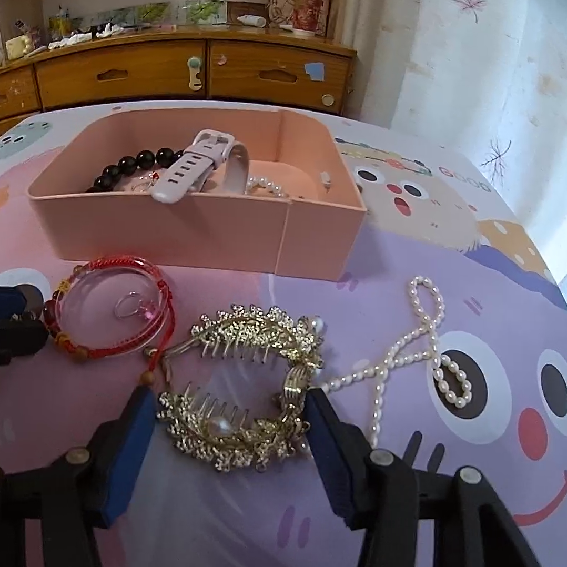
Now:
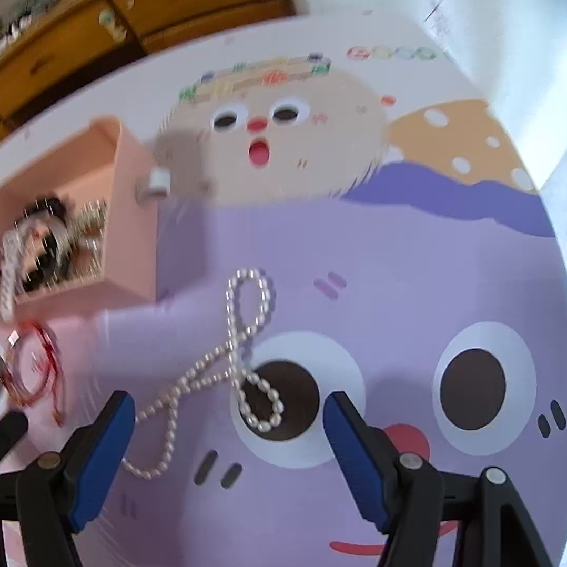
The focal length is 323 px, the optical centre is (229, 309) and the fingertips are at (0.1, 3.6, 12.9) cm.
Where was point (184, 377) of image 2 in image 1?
[391, 351]
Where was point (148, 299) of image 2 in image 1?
[337, 274]
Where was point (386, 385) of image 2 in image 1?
[517, 377]
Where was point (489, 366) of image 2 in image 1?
[559, 377]
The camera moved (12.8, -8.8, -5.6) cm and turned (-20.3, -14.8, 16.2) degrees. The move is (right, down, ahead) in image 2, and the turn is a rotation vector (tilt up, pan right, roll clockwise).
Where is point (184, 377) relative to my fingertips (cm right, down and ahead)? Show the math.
In image 1: (391, 351)
Lens distortion: significant, but it mostly cancels in the depth
Corrected for the turn = (391, 351) rotated by (20.3, 14.8, -16.2) degrees = (514, 159)
Parallax in x = 514 - 184 = 330 px
Pixels from centre = 514 - 229 = 285 px
Depth = (focal length × move right - pixels from centre × move ahead) / parallax = (323 × 12.8 - 285 × (-5.6)) / 330 = (4134.4 - (-1596)) / 330 = 5730.4 / 330 = 17.4 cm
Right of the camera = (x - centre x) × depth / focal length = (184 - 229) × 17.4 / 323 = -2.4 cm
Down from the camera = (y - centre y) × depth / focal length = (377 - 309) × 17.4 / 323 = 3.7 cm
From the fingertips = (right, down, depth) - fingertips = (-2.4, 3.7, 17.4) - (0.1, 3.6, 12.9) = (-2.5, 0.1, 4.5) cm
Would closing now pinch that exact spot? no
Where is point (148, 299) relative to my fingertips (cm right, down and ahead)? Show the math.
In image 1: (337, 274)
Lens distortion: small
Corrected for the turn = (337, 274) rotated by (20.3, 14.8, -16.2) degrees = (427, 81)
Parallax in x = 427 - 148 = 279 px
Pixels from centre = 427 - 229 = 198 px
Depth = (focal length × move right - pixels from centre × move ahead) / parallax = (323 × 12.8 - 198 × (-5.6)) / 279 = (4134.4 - (-1108.8)) / 279 = 5243.2 / 279 = 18.8 cm
Right of the camera = (x - centre x) × depth / focal length = (148 - 229) × 18.8 / 323 = -4.7 cm
Down from the camera = (y - centre y) × depth / focal length = (299 - 309) × 18.8 / 323 = -0.6 cm
From the fingertips = (right, down, depth) - fingertips = (-4.7, -0.6, 18.8) - (0.1, 3.6, 12.9) = (-4.8, -4.2, 5.9) cm
Would closing now pinch that exact spot? no
